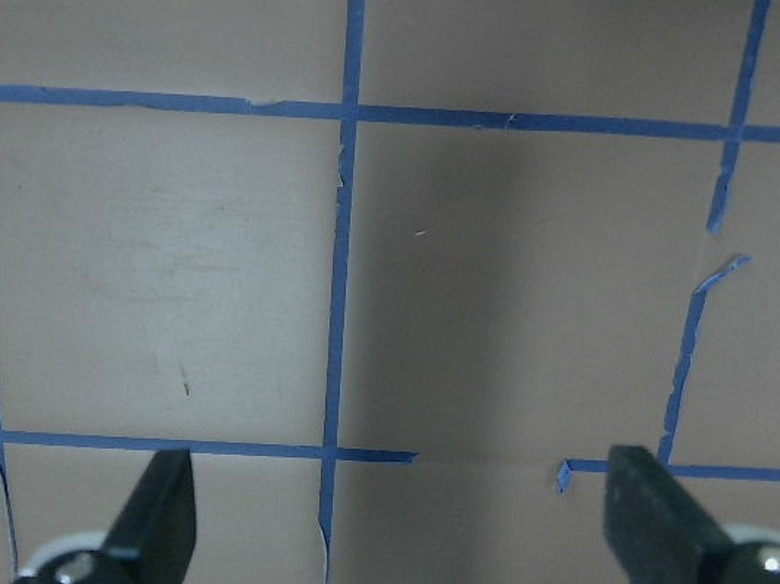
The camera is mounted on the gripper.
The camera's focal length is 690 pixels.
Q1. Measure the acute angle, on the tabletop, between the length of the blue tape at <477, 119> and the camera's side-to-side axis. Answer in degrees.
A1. 4

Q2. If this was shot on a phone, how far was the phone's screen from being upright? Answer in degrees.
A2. 73

